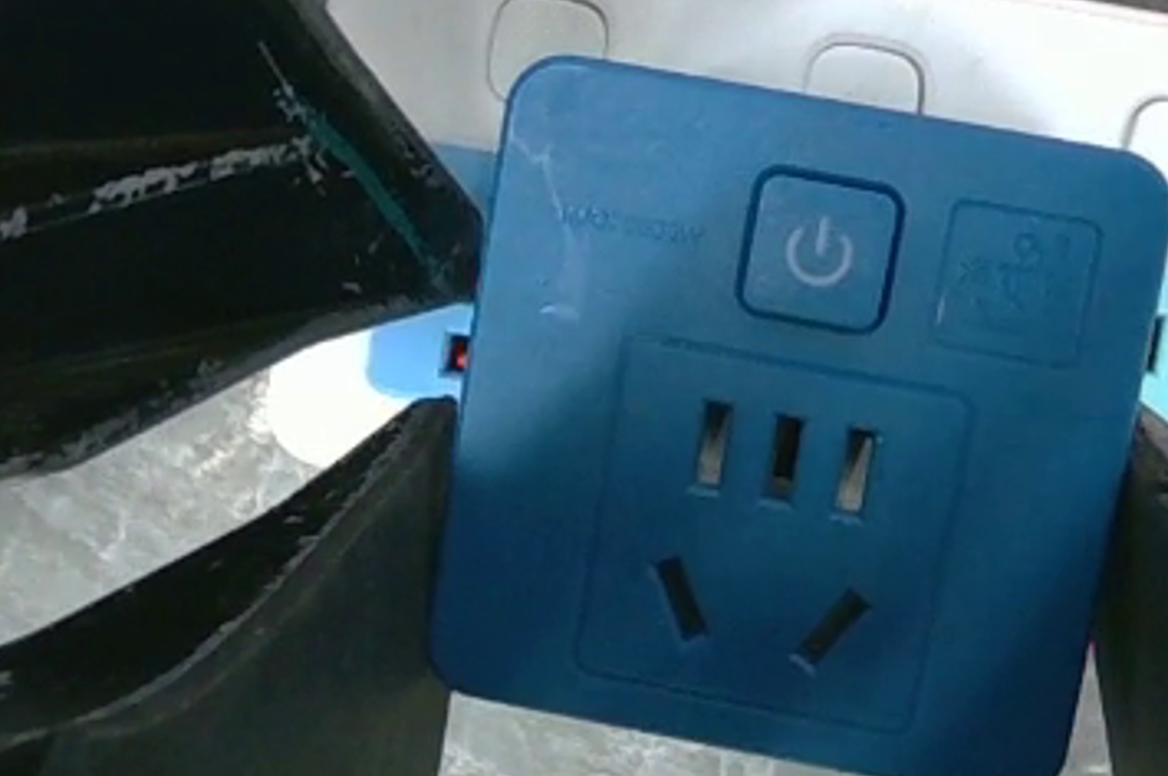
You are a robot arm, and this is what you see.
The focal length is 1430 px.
Splitting the image down the middle, would the right piece hold more or less of the plug than the left piece?
Answer: more
With the camera held level facing south, which way from centre lies the plug, east or west?
Answer: west
